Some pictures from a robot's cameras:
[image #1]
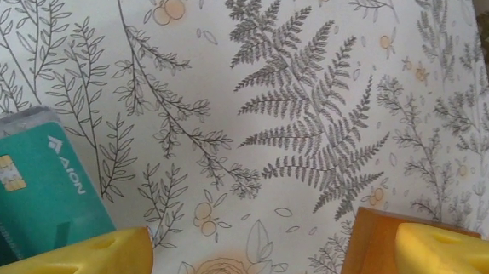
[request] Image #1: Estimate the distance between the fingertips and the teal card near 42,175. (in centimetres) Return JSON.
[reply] {"estimate_cm": 6.9}
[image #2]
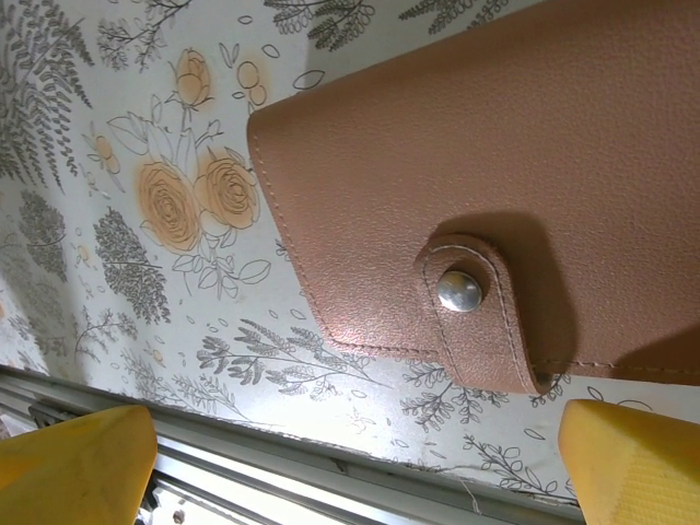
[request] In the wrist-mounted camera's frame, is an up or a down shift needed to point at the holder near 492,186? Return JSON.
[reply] {"estimate": "up"}
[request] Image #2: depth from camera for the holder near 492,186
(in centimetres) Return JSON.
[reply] {"estimate_cm": 8.5}
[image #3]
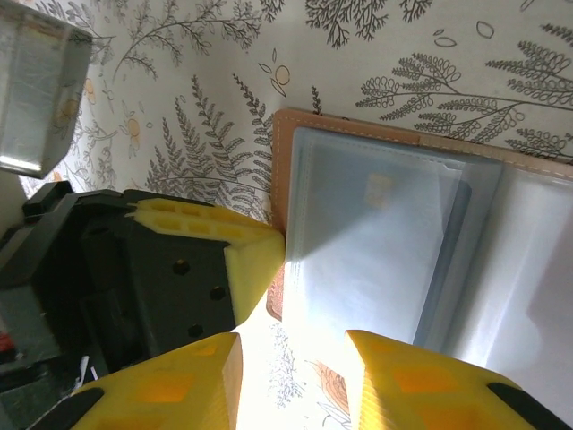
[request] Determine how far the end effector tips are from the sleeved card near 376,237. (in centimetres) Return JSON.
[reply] {"estimate_cm": 4.6}
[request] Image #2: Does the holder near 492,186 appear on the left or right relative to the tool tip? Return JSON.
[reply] {"estimate": "right"}
